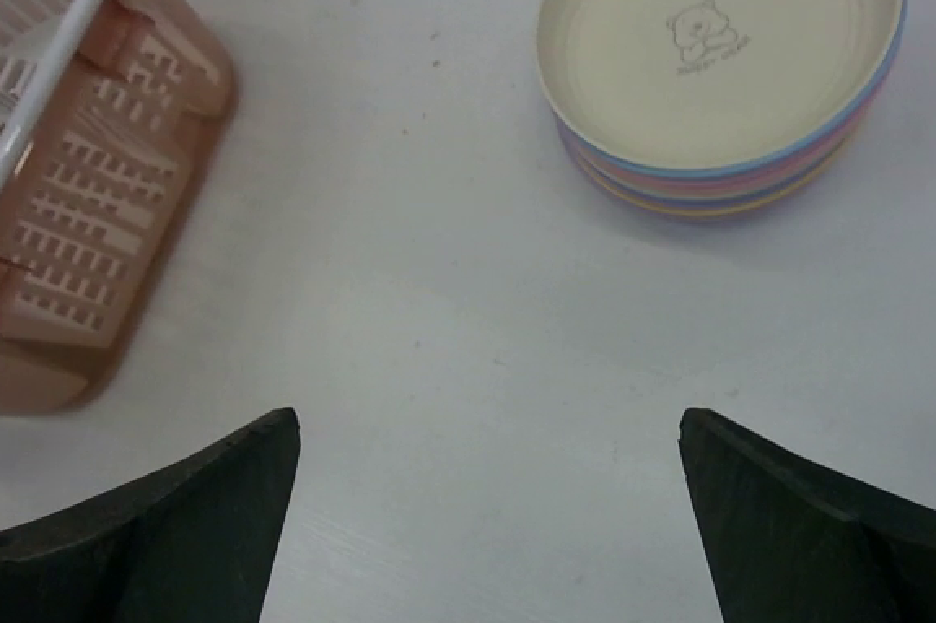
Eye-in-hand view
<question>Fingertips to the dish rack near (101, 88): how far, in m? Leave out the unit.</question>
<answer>0.403</answer>
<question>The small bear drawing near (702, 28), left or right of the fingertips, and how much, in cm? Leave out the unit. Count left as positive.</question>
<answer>-13.2</answer>
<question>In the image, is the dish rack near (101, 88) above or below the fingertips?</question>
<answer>above</answer>
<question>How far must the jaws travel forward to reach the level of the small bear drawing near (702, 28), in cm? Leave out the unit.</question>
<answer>31.1</answer>
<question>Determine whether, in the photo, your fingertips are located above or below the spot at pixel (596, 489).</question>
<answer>above</answer>
